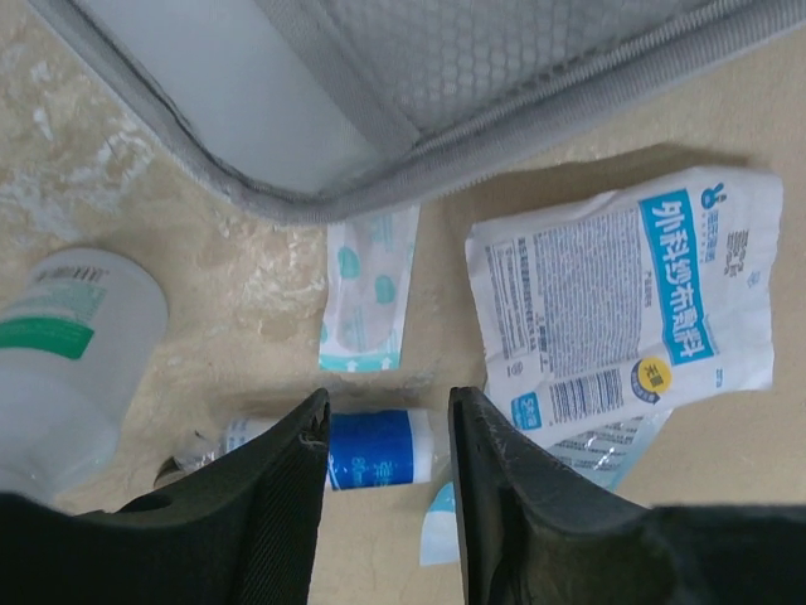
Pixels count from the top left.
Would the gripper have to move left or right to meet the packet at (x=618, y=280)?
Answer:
right
